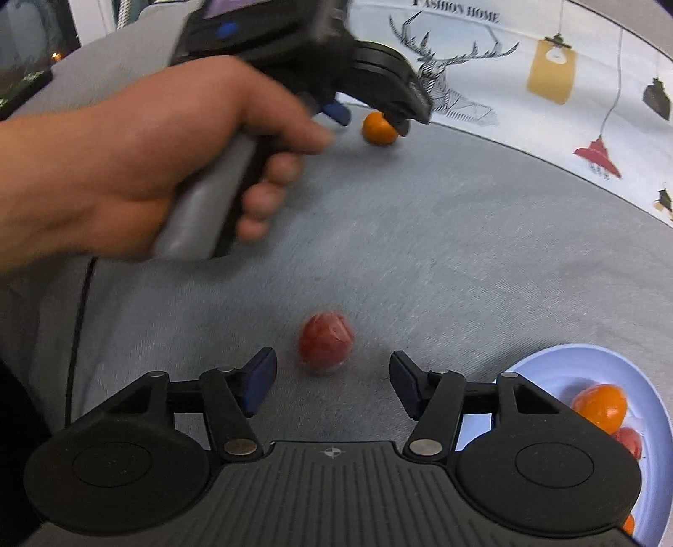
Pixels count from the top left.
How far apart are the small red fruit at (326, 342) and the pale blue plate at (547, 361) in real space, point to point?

about 13.1 centimetres

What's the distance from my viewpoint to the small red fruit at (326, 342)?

about 15.6 centimetres

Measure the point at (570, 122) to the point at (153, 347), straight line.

about 51.3 centimetres

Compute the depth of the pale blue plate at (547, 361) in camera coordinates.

about 15.2 centimetres

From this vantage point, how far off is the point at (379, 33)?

about 37.0 centimetres

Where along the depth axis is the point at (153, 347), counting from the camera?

about 18.4 centimetres

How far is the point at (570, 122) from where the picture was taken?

about 28.7 centimetres

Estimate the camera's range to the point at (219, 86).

about 8.9 centimetres

